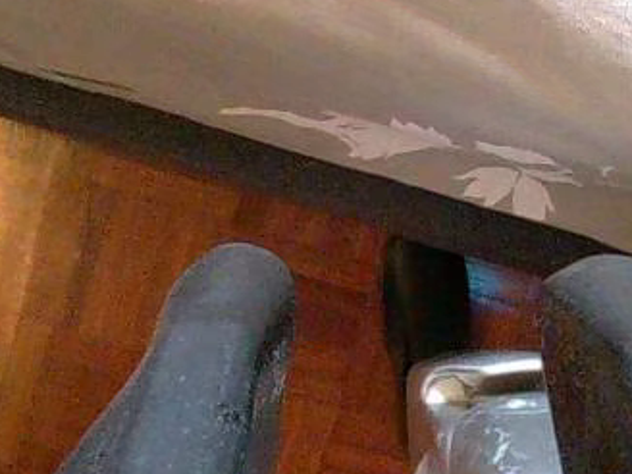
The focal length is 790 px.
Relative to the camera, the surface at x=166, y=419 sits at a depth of 2.6 inches.
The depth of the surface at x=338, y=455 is 27.4 inches.
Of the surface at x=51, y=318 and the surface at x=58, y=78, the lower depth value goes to the surface at x=58, y=78.
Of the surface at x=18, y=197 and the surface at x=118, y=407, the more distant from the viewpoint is the surface at x=18, y=197.
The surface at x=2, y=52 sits 12.2 inches from the camera.
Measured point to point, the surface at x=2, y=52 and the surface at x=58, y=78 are 1.0 inches apart.
